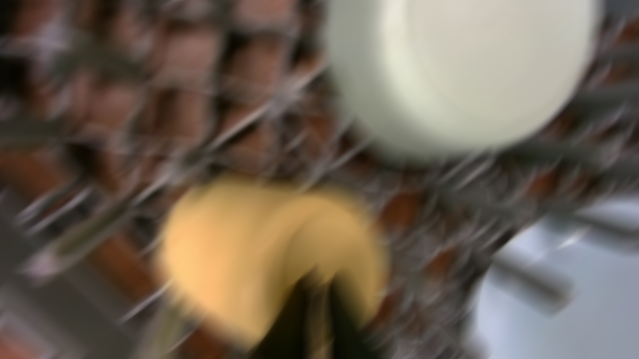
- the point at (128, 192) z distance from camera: 18.0 centimetres
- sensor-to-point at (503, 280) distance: 20.8 centimetres
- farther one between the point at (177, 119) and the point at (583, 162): the point at (177, 119)
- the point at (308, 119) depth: 20.0 centimetres
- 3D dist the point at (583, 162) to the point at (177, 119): 21.8 centimetres
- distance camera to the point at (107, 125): 18.7 centimetres
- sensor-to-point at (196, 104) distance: 19.4 centimetres
